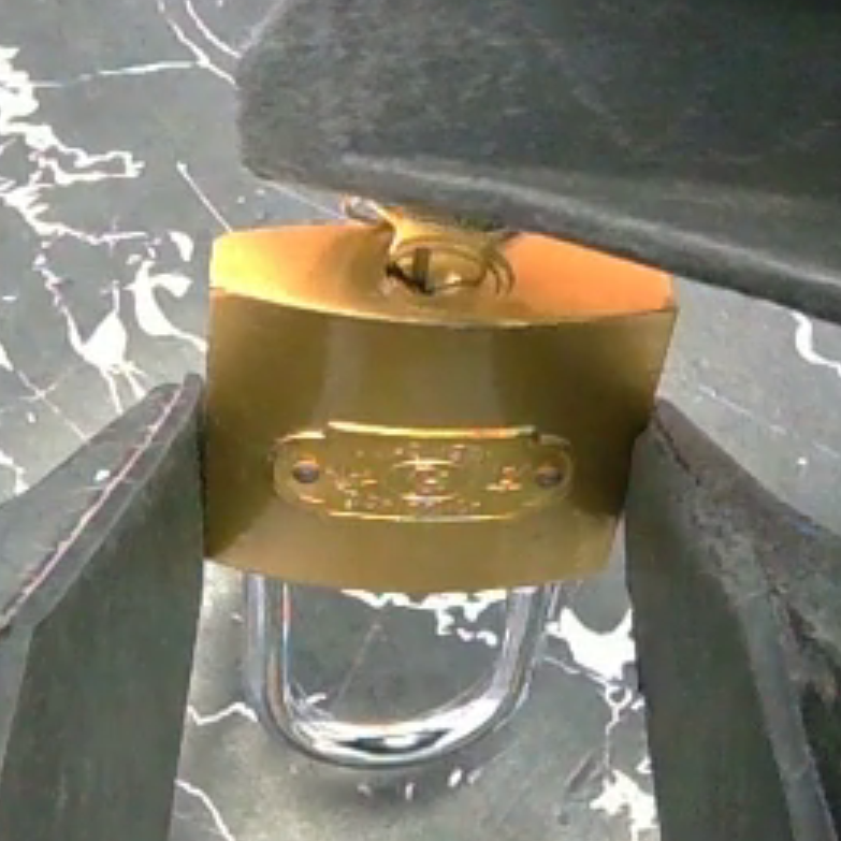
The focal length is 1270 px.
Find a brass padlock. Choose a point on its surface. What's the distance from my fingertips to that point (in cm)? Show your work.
Where the fingertips would meet: at (415, 427), depth ≈ 14.9 cm
Brass padlock: at (430, 410), depth ≈ 12.8 cm
Forward = object depth − fingertip depth = 12.8 − 14.9 = -2.1 cm
Right of the fingertips ≈ 0.2 cm
Down from the fingertips ≈ -0.4 cm
Distance = √(forward² + right² + down²) = √((-2.1)² + 0.2² + (-0.4)²) = 2.1 cm
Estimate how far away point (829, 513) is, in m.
0.110
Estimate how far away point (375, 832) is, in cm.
20.3
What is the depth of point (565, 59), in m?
0.097
